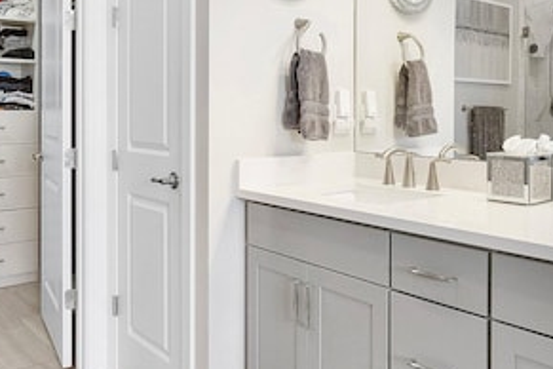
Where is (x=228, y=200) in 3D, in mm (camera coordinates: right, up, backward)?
(-153, -45, -2083)

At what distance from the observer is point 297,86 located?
83.8 inches

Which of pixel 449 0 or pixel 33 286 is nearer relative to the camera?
pixel 449 0

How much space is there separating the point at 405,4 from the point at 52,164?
1783 millimetres

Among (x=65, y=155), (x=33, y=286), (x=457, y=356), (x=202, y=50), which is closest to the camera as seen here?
(x=457, y=356)

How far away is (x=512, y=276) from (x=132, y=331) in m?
1.73

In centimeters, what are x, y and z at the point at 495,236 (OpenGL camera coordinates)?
(47, -11, -129)

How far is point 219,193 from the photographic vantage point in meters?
2.05

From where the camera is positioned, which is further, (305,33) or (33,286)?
(33,286)

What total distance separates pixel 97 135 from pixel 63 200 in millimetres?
321

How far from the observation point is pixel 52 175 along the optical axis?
2932 mm

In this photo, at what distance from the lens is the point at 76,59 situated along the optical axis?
2596 mm

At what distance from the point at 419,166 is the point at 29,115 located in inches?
111

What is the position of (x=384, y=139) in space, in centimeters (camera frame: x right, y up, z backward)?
(42, 17, -228)

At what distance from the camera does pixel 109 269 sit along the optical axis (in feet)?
8.83

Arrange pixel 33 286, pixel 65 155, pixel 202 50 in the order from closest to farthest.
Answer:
pixel 202 50 < pixel 65 155 < pixel 33 286

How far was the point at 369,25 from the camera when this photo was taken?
226cm

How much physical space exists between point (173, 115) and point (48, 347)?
1.53 meters

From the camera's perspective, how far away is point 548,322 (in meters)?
1.23

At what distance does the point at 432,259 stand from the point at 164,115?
1180 mm

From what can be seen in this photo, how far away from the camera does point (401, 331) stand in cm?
157

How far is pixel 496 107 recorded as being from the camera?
76.1 inches
